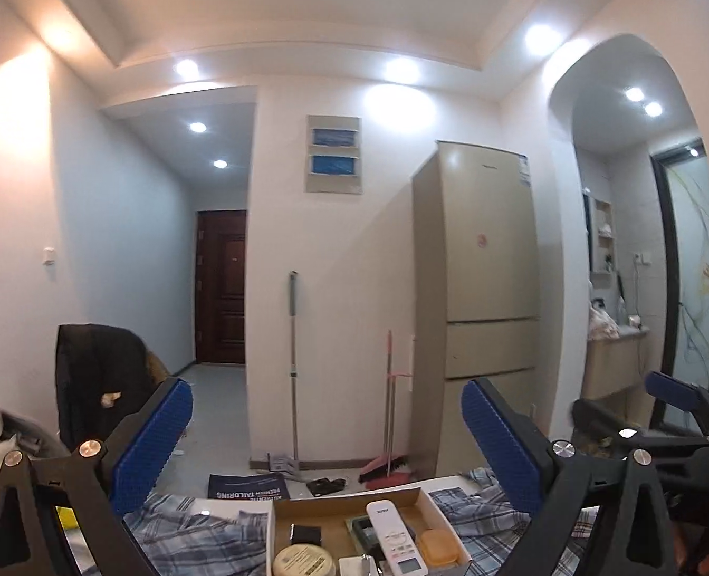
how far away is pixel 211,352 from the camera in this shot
Approximately 4.06 m

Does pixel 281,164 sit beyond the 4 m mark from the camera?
No

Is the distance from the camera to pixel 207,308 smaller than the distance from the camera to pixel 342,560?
No

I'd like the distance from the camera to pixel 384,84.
Approximately 1.82 m

